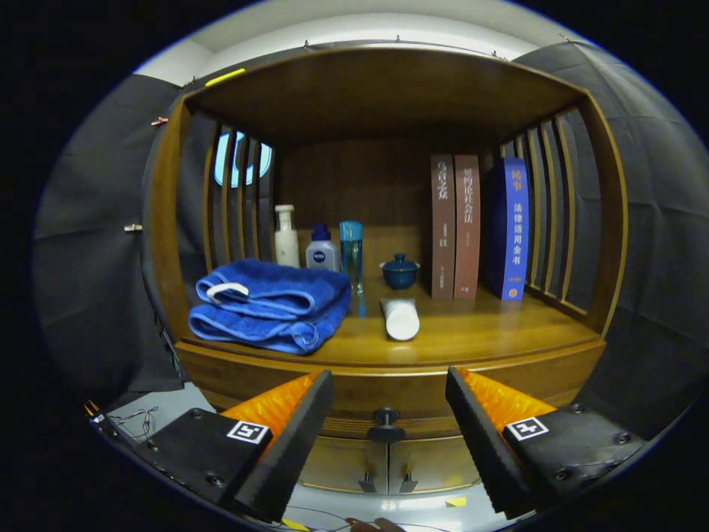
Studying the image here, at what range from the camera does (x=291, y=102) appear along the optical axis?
0.286m

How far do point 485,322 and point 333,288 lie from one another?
20.7 cm

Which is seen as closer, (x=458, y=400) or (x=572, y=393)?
(x=458, y=400)

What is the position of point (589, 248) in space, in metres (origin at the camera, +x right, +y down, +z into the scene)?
(0.777, -0.080, 0.533)

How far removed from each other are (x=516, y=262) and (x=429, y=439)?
0.326 meters

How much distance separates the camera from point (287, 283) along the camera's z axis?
0.301 meters

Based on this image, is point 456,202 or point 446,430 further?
point 456,202

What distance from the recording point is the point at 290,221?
0.454 meters

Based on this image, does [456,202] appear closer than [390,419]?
No

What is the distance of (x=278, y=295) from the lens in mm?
270

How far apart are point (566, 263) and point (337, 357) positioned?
36.2cm

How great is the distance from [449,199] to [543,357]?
0.289m

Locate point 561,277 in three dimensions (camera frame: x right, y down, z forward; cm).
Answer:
(32.0, 1.7, 28.2)

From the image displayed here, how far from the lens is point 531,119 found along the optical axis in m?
0.259

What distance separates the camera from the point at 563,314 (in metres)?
0.255

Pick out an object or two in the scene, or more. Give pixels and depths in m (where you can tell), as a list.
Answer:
- folded blue towel [271, 304]: 0.260 m
- white tube [402, 320]: 0.267 m
- dark round knob [385, 427]
- small lidded blue cup [399, 272]: 0.424 m
- small blue-capped bottle [322, 251]: 0.468 m
- clear blue bottle [352, 251]

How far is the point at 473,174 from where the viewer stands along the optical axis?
12.95 inches

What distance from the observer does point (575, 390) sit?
168 mm
